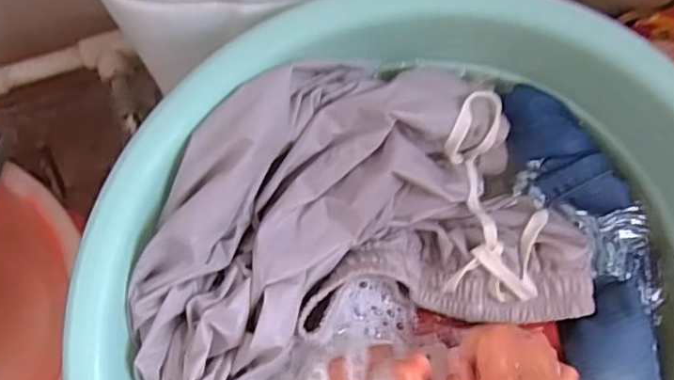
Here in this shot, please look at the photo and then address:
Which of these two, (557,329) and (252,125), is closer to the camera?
(252,125)

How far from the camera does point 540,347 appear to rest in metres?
0.402

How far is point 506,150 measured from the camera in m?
0.467

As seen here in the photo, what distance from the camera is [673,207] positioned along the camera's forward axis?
1.477ft

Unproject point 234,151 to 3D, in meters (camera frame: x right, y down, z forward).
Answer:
(-0.063, -0.023, 0.386)

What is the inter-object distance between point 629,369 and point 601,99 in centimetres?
19.2

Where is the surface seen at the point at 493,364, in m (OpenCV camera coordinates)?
(0.097, 0.108, 0.370)

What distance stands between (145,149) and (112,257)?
7.2cm

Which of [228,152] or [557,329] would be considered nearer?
[228,152]

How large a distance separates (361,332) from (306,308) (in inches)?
2.14

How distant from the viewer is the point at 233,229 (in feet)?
1.386

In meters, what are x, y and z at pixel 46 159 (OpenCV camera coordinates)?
(-0.449, -0.046, 0.973)

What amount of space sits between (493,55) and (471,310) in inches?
7.36

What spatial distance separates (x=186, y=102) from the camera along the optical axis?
0.404 m

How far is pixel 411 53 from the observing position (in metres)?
0.445

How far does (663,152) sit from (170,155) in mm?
339

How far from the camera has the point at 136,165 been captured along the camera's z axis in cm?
39.7

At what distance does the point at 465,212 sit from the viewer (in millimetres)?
446

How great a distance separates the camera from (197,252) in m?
0.394

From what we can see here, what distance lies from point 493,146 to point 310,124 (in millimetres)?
137
